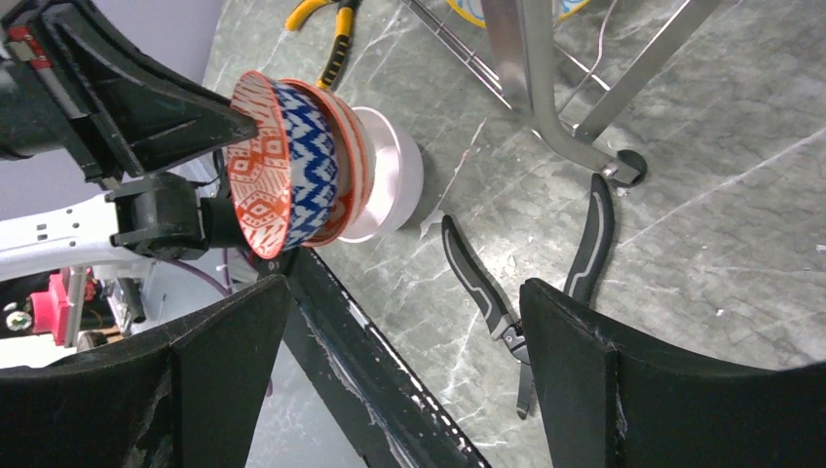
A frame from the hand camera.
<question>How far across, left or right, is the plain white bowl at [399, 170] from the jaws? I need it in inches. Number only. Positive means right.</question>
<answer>-0.4</answer>
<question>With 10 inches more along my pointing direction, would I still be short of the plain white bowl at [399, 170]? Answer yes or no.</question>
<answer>no</answer>
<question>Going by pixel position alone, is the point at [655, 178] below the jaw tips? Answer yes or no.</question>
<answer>no</answer>
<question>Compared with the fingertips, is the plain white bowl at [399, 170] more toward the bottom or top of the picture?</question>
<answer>top</answer>
